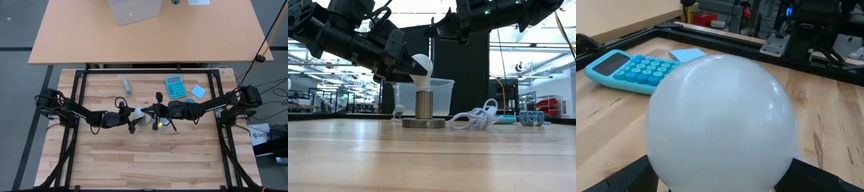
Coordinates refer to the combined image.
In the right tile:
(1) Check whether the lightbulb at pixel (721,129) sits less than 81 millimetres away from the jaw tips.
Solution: yes
